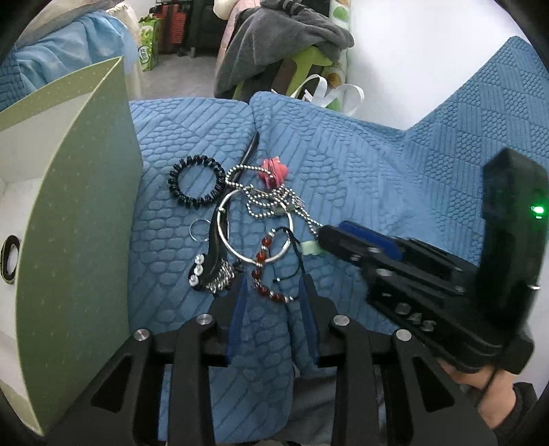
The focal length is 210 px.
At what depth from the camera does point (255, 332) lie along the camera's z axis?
0.135 m

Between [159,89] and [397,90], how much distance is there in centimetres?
106.1

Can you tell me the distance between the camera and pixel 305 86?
0.580m

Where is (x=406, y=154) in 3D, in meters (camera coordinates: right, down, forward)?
(0.274, -0.147, 0.349)

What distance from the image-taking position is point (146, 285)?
128mm

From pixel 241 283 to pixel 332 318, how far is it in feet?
0.166

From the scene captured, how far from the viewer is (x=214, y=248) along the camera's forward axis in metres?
0.142

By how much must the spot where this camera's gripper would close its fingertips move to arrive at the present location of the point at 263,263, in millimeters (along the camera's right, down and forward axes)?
(-6, -7, 24)

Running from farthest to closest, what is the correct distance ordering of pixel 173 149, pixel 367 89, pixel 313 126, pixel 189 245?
pixel 367 89, pixel 313 126, pixel 173 149, pixel 189 245

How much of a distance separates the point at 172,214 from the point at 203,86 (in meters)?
1.057

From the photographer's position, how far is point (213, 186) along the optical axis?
0.583ft

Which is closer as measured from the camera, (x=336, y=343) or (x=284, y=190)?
(x=336, y=343)

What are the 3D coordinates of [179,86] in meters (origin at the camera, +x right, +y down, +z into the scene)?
(-0.479, -0.723, 0.842)

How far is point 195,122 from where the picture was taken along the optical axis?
0.206 metres

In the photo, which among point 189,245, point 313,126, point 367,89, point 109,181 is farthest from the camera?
point 367,89

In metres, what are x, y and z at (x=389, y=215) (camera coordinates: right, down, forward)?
(0.153, -0.014, 0.243)

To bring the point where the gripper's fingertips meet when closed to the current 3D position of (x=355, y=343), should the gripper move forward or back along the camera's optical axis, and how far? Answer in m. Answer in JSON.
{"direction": "back", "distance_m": 0.068}

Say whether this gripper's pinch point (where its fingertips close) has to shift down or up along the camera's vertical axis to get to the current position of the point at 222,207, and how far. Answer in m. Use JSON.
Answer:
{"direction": "up", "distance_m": 0.050}

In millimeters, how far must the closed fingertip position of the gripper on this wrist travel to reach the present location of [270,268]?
29

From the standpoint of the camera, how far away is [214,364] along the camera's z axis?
0.066 meters

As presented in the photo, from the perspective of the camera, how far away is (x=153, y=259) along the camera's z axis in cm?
13.8

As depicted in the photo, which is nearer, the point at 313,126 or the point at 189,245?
the point at 189,245

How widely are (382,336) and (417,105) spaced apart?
2.060 feet

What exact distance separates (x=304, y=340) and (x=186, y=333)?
0.107m

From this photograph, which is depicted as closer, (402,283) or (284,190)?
(402,283)

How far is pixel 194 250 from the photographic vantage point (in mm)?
150

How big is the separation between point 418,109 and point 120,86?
0.646 meters
